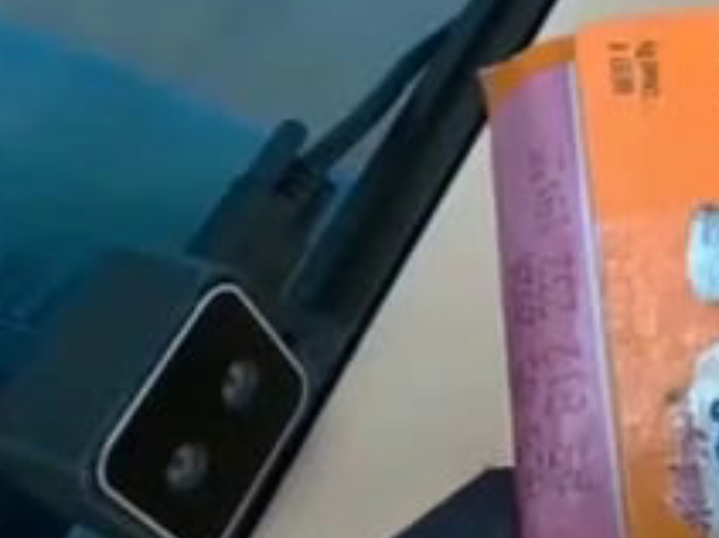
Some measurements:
less depth (the orange cereal box seen at 703,444 vs pixel 335,42) = the orange cereal box seen at 703,444
farther of pixel 161,212 and pixel 383,49 = pixel 383,49
pixel 407,114 camera range = 28.9 centimeters
pixel 662,158 observed depth = 10.3 centimeters
Euclidean the orange cereal box seen at 703,444–pixel 383,49 = 143.0 centimeters
